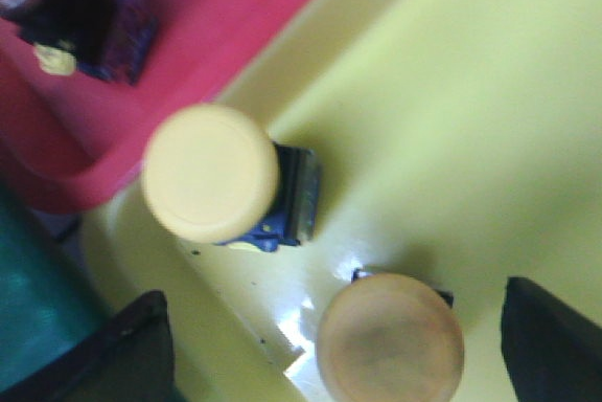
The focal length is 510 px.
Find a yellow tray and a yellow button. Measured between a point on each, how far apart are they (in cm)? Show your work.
Yellow tray: at (477, 91), depth: about 20.8 cm
Yellow button: at (210, 176), depth: about 13.9 cm
Gap in the image plane: about 9.8 cm
Depth gap = 20.8 - 13.9 = 6.9 cm
Total distance = sqrt(gap in the image plane^2 + depth gap^2) = sqrt(9.8^2 + 6.9^2) = 12.0 cm
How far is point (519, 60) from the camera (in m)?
0.207
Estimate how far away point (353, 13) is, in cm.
20.8
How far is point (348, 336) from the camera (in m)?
0.131
